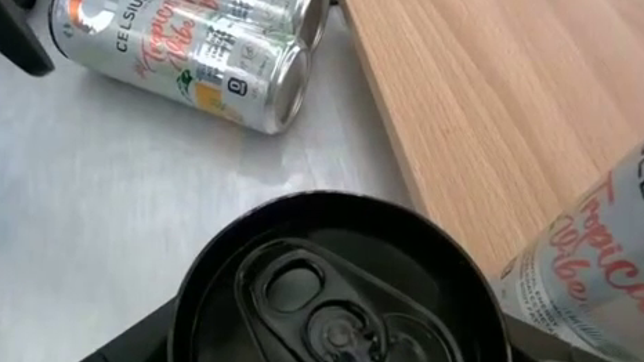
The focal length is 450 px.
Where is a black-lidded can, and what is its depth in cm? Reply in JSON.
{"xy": [340, 354], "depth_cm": 7.3}
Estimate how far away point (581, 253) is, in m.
0.12
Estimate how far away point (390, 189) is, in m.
0.26
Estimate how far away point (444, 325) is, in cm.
7.8
